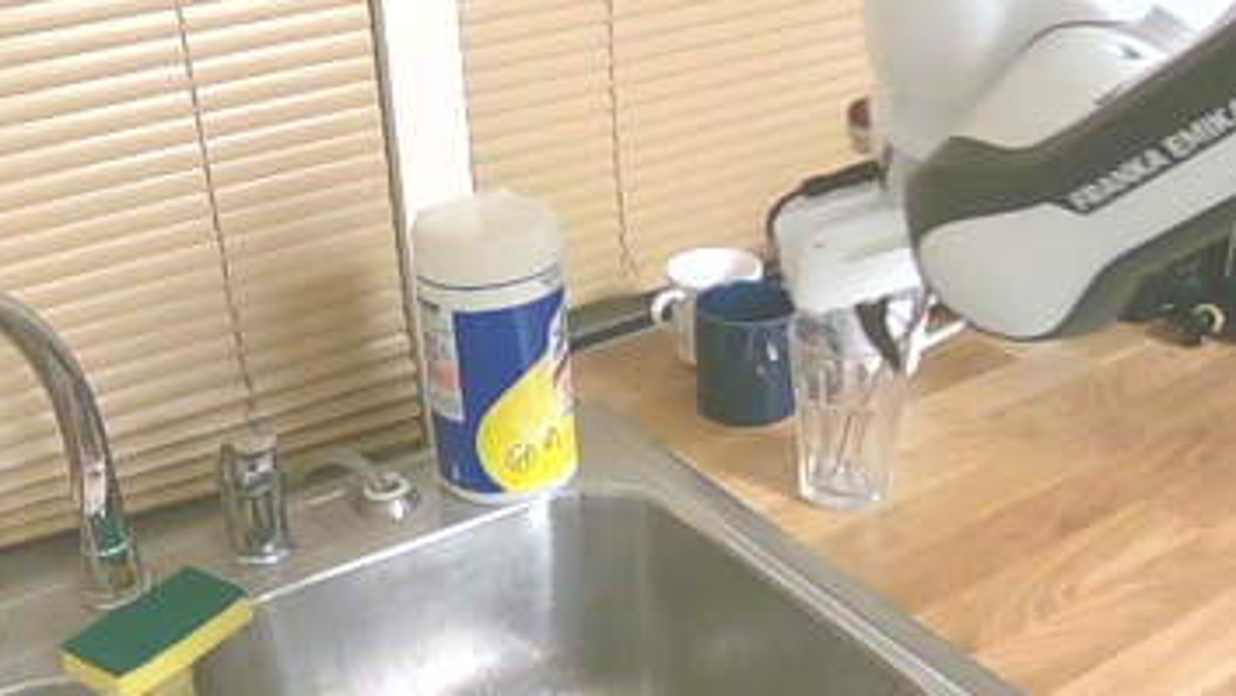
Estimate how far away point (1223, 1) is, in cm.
57.8
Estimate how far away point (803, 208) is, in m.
0.744
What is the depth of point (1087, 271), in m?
0.541
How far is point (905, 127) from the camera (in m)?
0.678
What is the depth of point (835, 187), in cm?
73.3
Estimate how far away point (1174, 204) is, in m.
0.498
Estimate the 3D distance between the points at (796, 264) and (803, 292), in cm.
2.5
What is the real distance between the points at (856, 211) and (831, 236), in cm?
1.8
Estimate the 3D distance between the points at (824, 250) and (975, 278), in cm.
18.0
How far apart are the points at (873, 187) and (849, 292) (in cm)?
7.1
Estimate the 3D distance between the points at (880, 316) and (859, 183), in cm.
11.7
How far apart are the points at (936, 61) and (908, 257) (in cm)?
16.6
